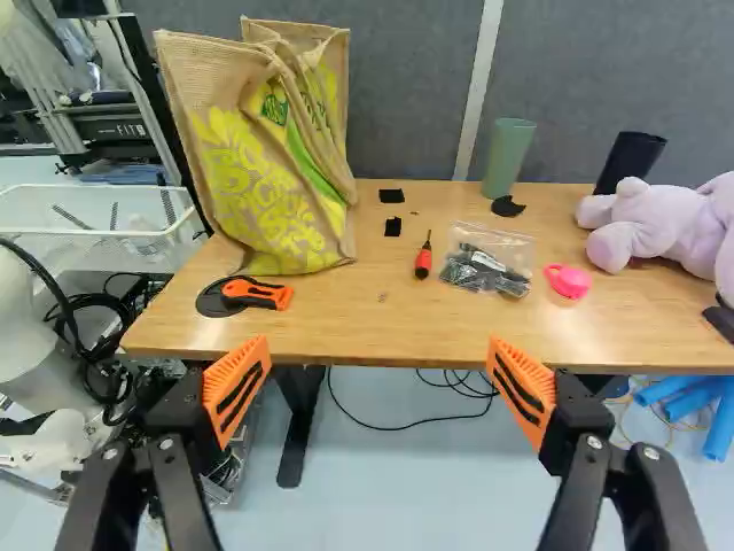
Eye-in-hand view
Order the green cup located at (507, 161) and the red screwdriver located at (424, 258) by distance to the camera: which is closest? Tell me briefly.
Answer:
The red screwdriver, it seems.
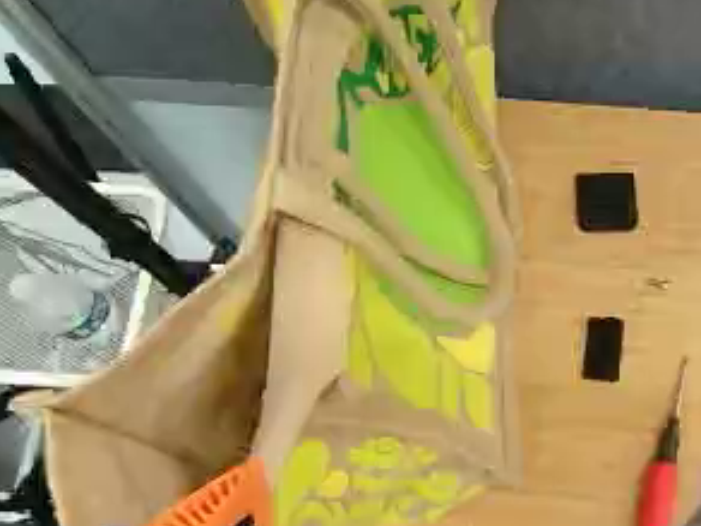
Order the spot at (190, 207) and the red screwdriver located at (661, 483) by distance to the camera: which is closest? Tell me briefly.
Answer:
The red screwdriver located at (661, 483), it seems.
